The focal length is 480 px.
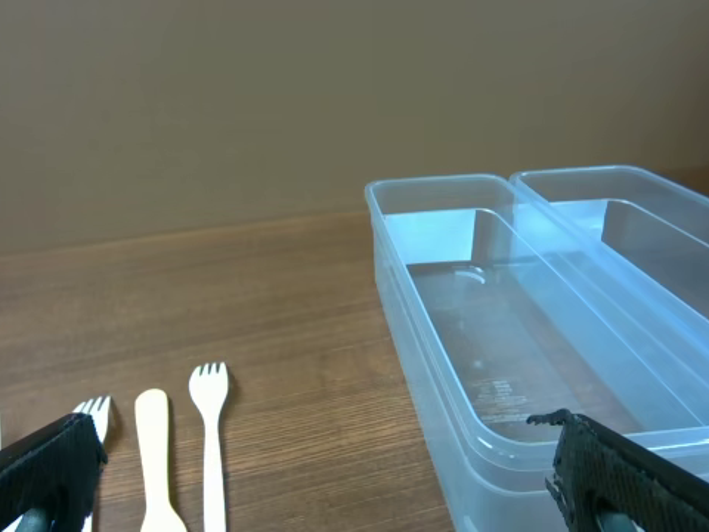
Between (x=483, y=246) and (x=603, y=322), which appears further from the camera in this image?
(x=483, y=246)

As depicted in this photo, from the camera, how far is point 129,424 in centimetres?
32.3

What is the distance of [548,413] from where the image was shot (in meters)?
0.33

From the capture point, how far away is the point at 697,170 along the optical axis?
30.03 inches

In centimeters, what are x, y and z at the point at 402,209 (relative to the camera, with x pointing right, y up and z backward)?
(4.5, 5.4, -46.1)

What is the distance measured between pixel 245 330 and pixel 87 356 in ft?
0.43

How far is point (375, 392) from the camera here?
0.35m

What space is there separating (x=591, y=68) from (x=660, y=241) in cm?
31.3

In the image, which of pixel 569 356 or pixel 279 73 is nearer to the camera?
pixel 569 356

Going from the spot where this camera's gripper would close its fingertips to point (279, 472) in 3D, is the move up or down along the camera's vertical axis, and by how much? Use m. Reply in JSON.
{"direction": "down", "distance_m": 0.093}

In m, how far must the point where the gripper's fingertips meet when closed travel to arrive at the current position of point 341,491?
0.21

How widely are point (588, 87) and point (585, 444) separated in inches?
27.04

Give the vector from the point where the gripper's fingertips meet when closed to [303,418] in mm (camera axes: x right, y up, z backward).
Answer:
(-29, -71, -233)

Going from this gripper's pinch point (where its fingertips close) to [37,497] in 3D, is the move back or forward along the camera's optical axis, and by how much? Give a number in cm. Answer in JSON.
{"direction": "back", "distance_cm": 2.2}

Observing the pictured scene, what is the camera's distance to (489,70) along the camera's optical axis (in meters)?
0.61

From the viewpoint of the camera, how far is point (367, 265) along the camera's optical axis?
0.52 m

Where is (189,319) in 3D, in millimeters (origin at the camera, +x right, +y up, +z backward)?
(-151, -49, -431)

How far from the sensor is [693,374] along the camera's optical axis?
26.8 cm

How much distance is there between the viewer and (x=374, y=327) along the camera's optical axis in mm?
420

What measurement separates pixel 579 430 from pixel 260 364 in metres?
0.32

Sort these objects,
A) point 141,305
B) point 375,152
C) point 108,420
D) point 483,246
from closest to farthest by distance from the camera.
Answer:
point 108,420 → point 141,305 → point 483,246 → point 375,152

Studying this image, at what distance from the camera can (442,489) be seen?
0.28 metres

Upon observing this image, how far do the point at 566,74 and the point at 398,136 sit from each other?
238 mm

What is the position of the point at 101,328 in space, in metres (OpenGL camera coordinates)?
(-0.230, -0.057, -0.422)

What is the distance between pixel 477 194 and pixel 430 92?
0.659 feet

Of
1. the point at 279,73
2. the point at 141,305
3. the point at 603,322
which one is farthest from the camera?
the point at 279,73

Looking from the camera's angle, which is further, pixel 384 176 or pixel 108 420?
pixel 384 176
